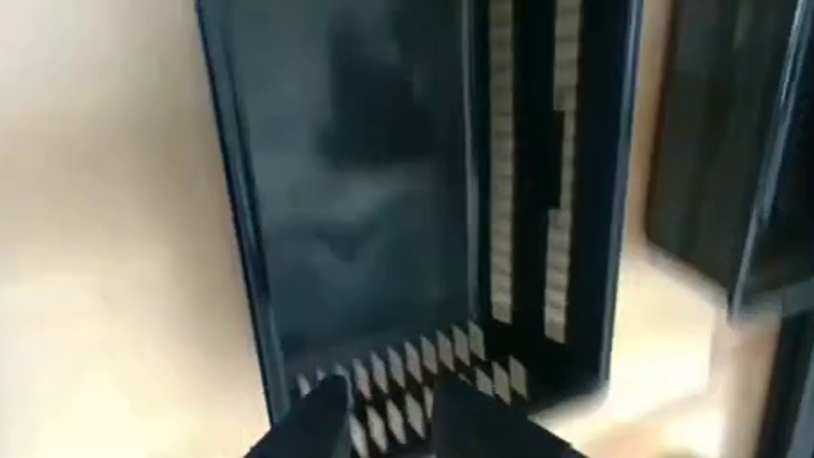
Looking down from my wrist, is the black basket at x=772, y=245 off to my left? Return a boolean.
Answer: False
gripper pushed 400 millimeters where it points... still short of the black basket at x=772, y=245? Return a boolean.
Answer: False
